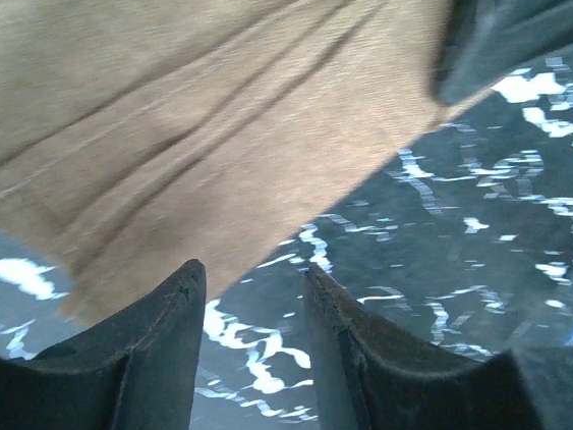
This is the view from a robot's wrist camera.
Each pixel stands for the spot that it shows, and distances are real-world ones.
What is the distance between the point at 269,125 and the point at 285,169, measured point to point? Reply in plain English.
Close to 2.2 cm.
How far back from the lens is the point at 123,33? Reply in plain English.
Roughly 14.7 cm from the viewpoint.
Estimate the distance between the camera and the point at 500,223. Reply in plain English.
The depth is 28.0 cm.
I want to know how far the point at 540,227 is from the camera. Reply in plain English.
Around 29.8 cm.
